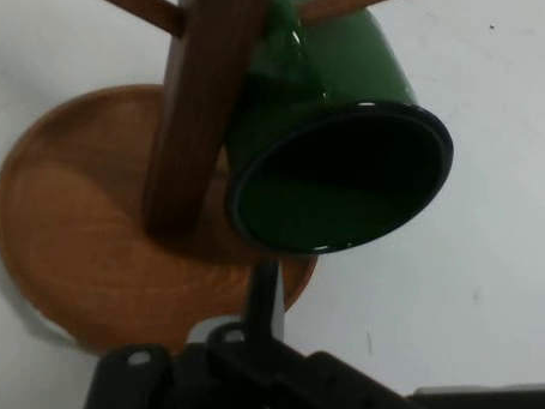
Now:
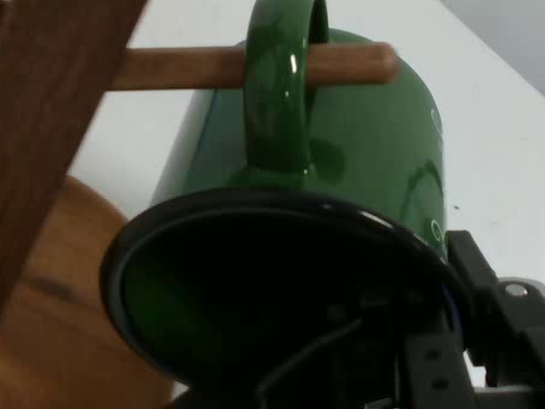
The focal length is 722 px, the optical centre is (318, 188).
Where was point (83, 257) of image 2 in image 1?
hidden
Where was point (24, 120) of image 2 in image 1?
[208, 77]
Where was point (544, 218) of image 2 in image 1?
out of view
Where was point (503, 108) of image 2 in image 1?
out of view
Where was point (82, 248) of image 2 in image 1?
hidden
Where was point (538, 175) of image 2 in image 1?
out of view
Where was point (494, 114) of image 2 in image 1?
out of view
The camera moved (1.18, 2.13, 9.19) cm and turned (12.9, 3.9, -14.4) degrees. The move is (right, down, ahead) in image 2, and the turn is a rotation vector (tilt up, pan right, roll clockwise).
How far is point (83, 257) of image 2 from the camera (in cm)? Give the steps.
Match in image 1: hidden, so can't triangulate
Depth ≈ 26.2 cm
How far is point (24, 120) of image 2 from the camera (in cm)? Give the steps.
Match in image 1: (208, 77)
Lens distortion: small
Corrected for the turn = (208, 77) rotated by (-12.9, -3.9, 14.4) degrees = (170, 209)
Parallax in x = 170 - 24 = 146 px
Pixels from centre = 170 - 318 = -148 px
Depth = (focal length × move right - pixels from centre × move ahead) / parallax = (722 × 1.18 - (-148) × 9.19) / 146 = (851.96 - (-1360.12)) / 146 = 2212.08 / 146 = 15.2 cm
